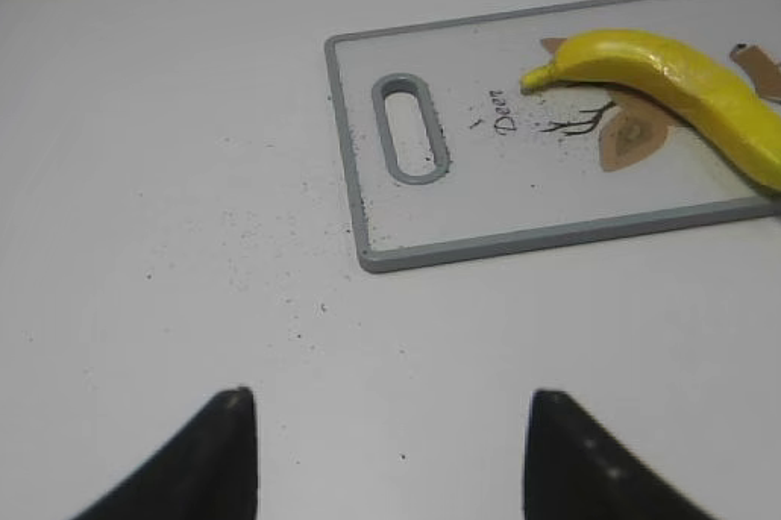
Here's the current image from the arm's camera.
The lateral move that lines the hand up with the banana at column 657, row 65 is 0.172 m to the right.
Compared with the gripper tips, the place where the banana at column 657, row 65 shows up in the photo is higher.
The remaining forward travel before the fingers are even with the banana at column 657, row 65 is 0.382 m.
